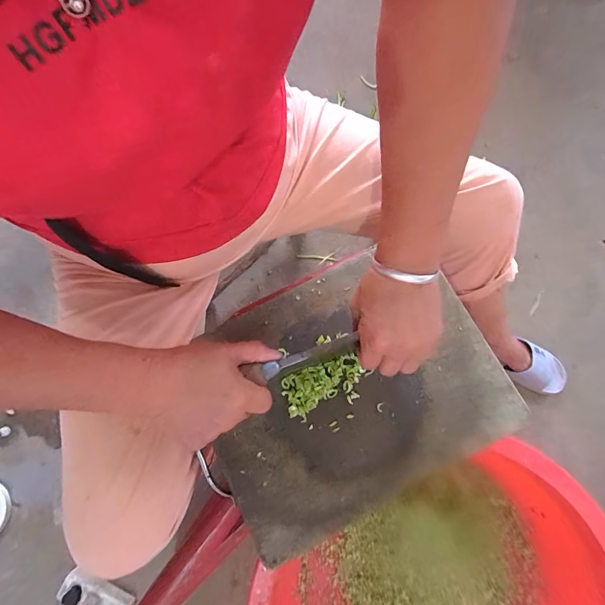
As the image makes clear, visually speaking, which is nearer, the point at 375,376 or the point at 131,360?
the point at 131,360

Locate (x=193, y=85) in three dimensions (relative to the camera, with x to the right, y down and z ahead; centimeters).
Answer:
(-6.0, -11.9, 17.7)

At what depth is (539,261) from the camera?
854 mm

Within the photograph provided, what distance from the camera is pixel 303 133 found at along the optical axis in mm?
427

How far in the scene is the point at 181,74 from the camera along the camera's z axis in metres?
0.169

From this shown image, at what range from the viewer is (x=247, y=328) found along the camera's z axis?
16.56 inches

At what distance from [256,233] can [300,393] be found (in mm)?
204

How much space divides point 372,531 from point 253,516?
0.476m

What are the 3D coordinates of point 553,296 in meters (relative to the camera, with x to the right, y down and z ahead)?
(0.647, -0.015, 0.832)

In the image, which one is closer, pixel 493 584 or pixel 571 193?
pixel 493 584

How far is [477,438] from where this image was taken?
39.0cm

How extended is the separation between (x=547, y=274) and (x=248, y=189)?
866 millimetres

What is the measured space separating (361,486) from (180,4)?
0.436 m

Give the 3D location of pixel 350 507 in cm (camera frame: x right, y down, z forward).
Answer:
(5.5, 23.6, 37.1)

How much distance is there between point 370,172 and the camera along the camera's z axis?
43.8 cm

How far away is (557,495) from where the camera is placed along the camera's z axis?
1.988 ft

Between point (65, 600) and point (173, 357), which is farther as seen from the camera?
point (65, 600)

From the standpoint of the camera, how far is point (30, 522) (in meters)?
0.704

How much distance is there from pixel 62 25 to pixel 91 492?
0.363m

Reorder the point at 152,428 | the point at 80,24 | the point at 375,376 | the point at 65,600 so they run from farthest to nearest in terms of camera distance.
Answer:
the point at 65,600 → the point at 375,376 → the point at 152,428 → the point at 80,24

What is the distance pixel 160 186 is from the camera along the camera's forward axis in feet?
0.812

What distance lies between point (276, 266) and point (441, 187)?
0.608 meters

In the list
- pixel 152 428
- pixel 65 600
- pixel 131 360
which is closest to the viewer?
pixel 131 360
